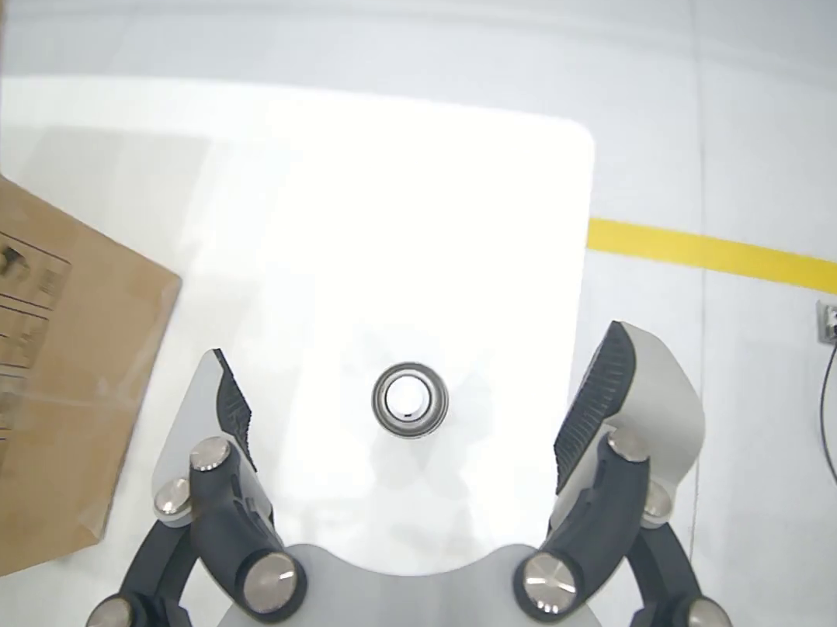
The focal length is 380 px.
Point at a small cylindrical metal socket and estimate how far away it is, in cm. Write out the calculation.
Position in the image: (411, 398)
Edge pixels: (382, 373), (437, 428)
Span in pixels = √((437 - 382)² + (428 - 373)²) = 78 px
Physical span ≈ 4.2 cm
Distance = focal length × physical span / span in pixels = 380 × 4.2 / 78 = 20.5 cm
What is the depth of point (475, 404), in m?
0.296
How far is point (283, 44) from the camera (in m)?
1.127
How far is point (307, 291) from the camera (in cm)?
32.5
